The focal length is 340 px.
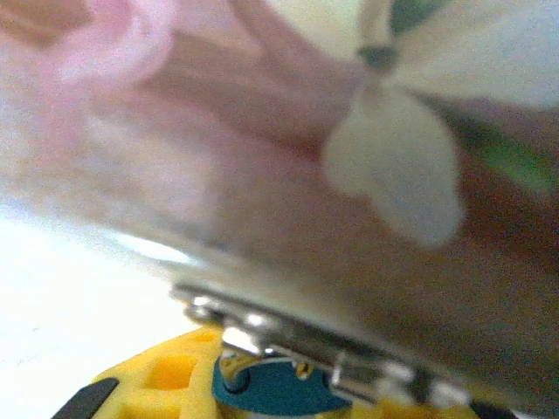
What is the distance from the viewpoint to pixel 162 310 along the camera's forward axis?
0.11 meters

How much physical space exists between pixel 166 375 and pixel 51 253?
3.09 inches

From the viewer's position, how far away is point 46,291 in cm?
11.5

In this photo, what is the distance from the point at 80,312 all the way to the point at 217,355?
6.5 cm

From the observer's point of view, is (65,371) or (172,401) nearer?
(172,401)

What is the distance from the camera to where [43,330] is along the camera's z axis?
4.44 inches

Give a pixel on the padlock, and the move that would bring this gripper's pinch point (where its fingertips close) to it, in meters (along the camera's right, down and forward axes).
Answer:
(270, 391), offset (-0.002, -0.003, -0.032)

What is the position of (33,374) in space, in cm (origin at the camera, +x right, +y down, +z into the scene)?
(-7.8, 5.3, 11.0)

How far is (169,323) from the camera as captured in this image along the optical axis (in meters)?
0.11

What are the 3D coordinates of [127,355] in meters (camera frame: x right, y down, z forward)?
(-0.047, 0.046, 0.108)

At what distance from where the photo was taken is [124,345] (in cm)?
10.8

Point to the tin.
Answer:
(288, 200)

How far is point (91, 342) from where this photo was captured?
110mm

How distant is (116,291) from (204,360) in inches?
2.21

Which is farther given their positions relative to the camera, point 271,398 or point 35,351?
point 35,351

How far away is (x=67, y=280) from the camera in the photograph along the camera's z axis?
4.52 inches

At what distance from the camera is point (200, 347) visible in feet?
0.25
